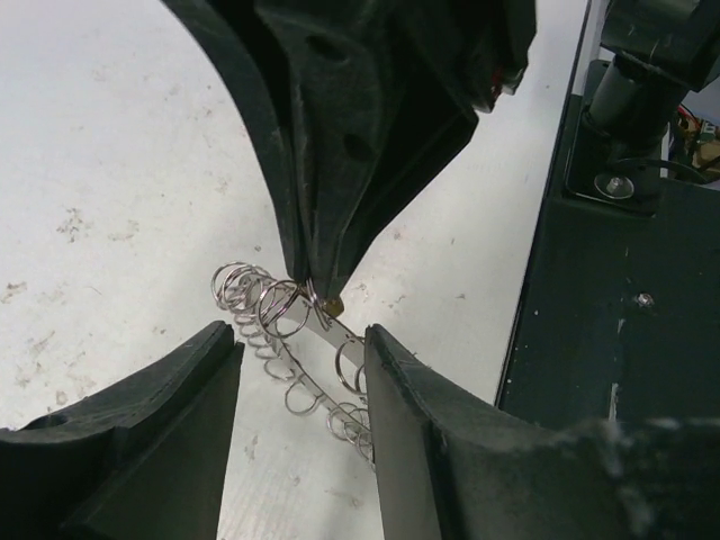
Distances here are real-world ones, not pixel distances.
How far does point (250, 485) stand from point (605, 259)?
297 mm

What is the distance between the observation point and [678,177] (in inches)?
17.21

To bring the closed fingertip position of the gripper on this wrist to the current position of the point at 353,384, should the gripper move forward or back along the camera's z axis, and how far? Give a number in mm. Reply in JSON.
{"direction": "forward", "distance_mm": 166}

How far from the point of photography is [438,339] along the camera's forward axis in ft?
1.103

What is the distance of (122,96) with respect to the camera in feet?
1.570

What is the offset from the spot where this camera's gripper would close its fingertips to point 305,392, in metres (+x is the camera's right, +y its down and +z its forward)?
(-0.016, 0.060, 0.162)

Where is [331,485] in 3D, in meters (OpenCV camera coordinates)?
(-0.017, 0.124, 0.278)

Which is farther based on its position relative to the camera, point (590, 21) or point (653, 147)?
point (590, 21)

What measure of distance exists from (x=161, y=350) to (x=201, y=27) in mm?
265

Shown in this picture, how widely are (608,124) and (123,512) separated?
469 millimetres

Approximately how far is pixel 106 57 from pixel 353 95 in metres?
0.546

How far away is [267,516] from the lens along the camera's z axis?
267 millimetres

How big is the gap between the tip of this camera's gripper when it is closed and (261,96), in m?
0.069

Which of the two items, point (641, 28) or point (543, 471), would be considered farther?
point (641, 28)

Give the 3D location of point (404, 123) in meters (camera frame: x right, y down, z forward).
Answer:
(0.012, -0.041, 0.138)

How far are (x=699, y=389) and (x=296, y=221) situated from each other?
0.302 metres

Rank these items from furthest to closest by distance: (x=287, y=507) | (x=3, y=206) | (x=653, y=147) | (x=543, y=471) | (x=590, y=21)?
(x=590, y=21) → (x=653, y=147) → (x=3, y=206) → (x=287, y=507) → (x=543, y=471)

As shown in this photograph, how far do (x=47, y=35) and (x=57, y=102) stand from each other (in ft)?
0.466

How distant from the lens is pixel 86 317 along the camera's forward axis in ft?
1.090

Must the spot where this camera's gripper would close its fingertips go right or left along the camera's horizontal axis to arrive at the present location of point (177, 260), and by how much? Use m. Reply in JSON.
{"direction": "left", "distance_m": 0.122}

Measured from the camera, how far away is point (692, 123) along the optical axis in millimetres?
474

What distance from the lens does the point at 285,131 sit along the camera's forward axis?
0.410 feet

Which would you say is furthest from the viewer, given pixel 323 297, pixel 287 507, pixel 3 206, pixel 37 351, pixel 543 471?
pixel 3 206

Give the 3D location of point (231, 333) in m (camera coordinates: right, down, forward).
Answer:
(-0.036, 0.018, 0.133)

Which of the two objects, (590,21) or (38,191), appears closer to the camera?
(38,191)

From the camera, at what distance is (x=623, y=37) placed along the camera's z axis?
1.207 ft

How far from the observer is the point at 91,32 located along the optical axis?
548 mm
